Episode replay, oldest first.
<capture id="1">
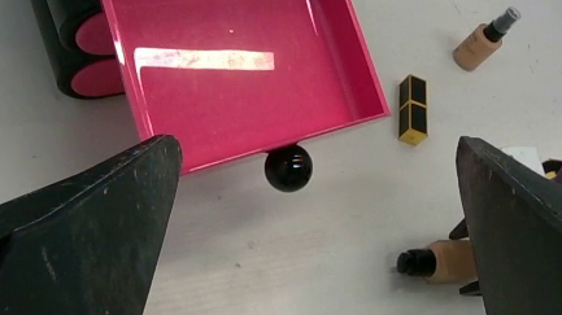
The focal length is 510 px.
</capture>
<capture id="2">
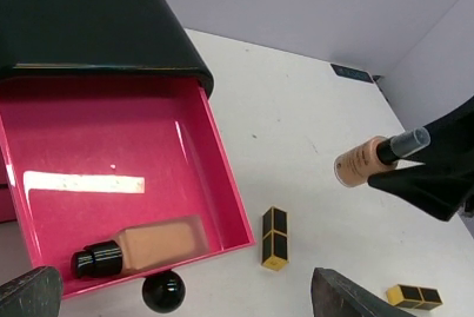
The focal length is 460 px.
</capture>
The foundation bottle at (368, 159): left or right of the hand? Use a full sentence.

The lateral correction needed for the foundation bottle at (368, 159) is to the right.

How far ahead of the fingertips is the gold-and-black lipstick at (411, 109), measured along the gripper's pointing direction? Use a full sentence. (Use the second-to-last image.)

The approach depth from the fingertips to the gold-and-black lipstick at (411, 109) is about 24.1 centimeters.

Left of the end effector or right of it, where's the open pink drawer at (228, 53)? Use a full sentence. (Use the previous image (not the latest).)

The open pink drawer at (228, 53) is positioned to the gripper's left.

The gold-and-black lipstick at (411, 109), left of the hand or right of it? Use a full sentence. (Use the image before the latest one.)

For alignment with the gold-and-black lipstick at (411, 109), the direction of travel is right.

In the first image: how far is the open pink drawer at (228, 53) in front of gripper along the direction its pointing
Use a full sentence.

The forward offset of the open pink drawer at (228, 53) from the gripper's fingertips along the gripper's pointing direction is 15.4 centimeters.

